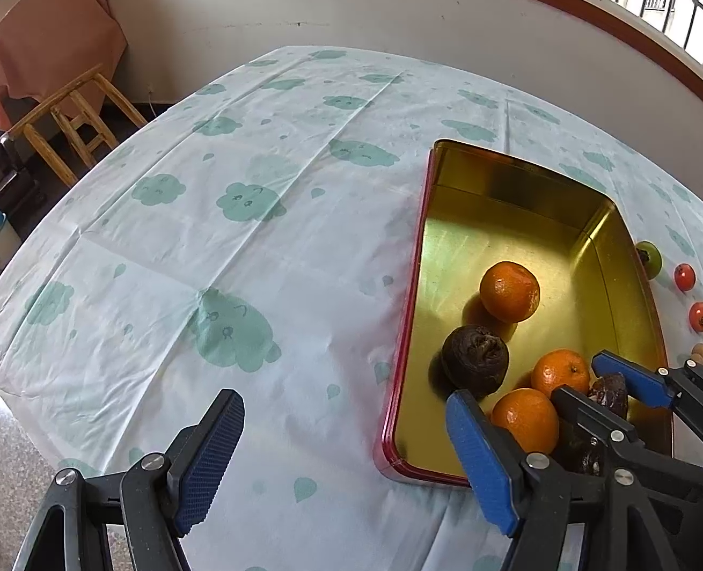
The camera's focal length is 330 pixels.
the tablecloth @ column 249, row 243 / the gold tray @ column 519, row 200 distance (inches): 9.0
the gold tray @ column 519, row 200 depth (from camera) (inches): 10.3
real distance point column 176, row 86 to point column 436, row 519 (inches): 78.4
sensor-to-tablecloth @ column 249, row 243 distance (inches): 9.1
viewer distance to point column 524, row 348 (inches): 7.5
measured depth of point column 436, row 519 (inches): 5.2
point column 371, row 474 distance from viewpoint (inches): 5.8
